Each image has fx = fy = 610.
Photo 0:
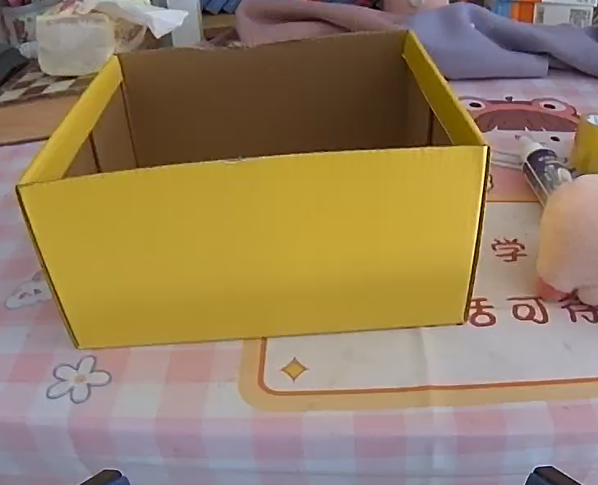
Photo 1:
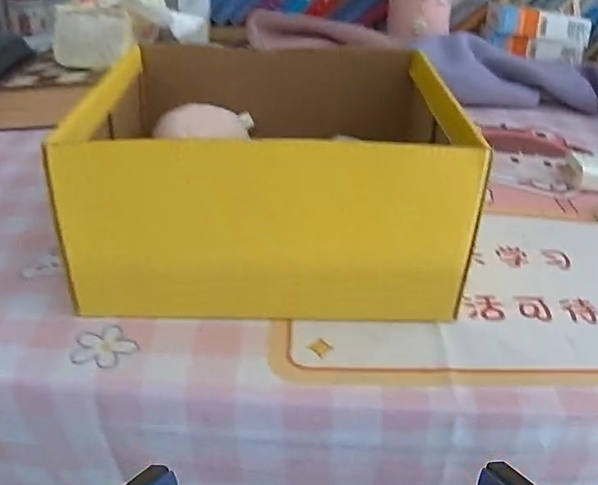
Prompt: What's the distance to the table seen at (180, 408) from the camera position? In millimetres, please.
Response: 317

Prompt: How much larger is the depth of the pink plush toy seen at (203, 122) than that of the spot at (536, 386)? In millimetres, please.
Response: 124

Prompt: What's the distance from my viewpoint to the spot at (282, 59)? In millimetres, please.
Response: 491

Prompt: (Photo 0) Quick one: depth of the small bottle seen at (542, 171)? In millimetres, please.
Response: 447

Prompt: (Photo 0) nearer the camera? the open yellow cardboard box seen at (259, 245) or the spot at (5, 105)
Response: open yellow cardboard box seen at (259, 245)

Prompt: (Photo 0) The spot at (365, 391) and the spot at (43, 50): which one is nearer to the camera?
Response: spot at (365, 391)

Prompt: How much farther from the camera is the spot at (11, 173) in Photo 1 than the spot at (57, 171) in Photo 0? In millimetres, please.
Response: 210

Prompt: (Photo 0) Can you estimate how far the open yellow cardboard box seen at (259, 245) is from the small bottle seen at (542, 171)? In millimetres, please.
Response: 254

